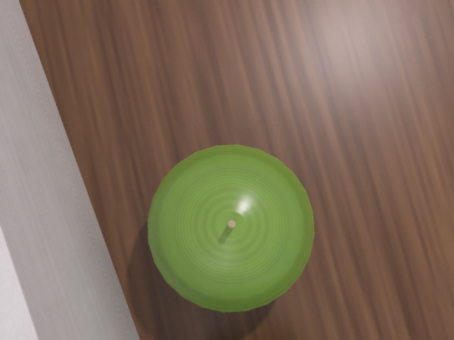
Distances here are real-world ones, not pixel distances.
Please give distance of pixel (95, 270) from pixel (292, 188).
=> 8.7 centimetres.
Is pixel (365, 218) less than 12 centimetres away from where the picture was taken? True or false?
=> False.
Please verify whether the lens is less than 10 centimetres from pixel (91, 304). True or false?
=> False.
